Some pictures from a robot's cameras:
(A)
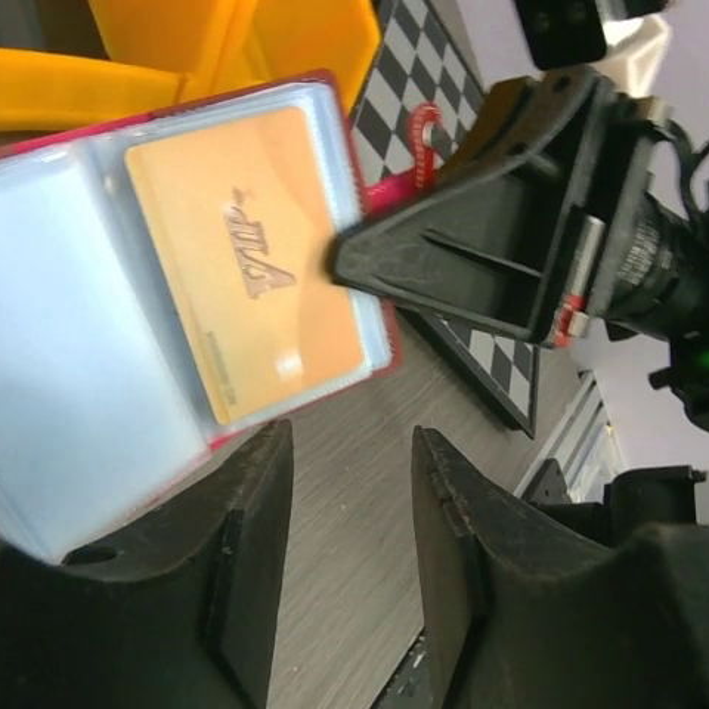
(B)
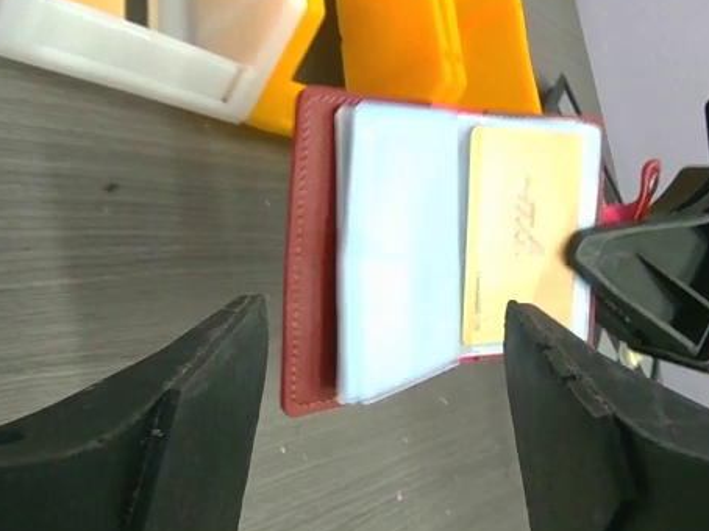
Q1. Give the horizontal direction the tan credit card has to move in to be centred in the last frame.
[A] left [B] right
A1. [A] left

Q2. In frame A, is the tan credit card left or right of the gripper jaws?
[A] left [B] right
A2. [A] left

